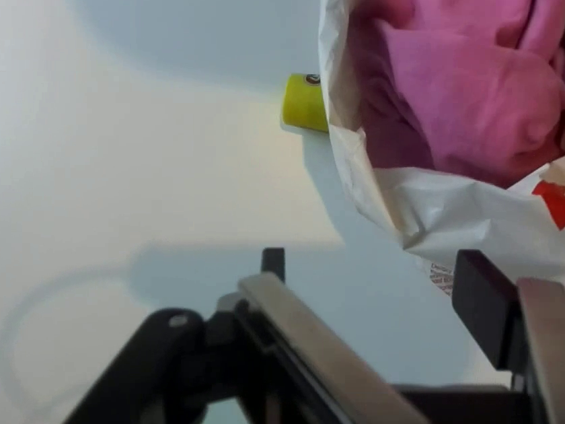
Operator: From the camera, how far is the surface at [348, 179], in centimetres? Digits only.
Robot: 28
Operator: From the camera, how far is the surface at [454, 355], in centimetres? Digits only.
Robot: 39
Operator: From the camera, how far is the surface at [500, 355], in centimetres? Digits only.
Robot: 14
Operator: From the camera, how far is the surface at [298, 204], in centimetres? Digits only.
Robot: 39
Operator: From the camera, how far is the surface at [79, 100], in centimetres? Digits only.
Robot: 39
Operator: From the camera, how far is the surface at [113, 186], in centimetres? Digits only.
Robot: 39
